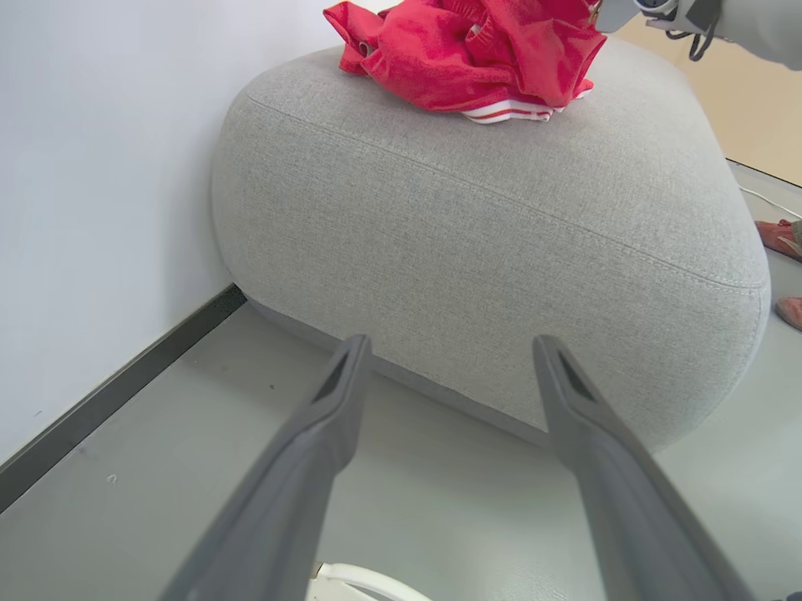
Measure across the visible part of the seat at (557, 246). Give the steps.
True size ≈ 52.8 cm
Edge pixels: (221, 255), (759, 241)
Size in pixels = √((759 − 221)² + (255 − 241)²) = 538 px
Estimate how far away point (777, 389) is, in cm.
75.8
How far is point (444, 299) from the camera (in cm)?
37.1
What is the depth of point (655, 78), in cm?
64.7
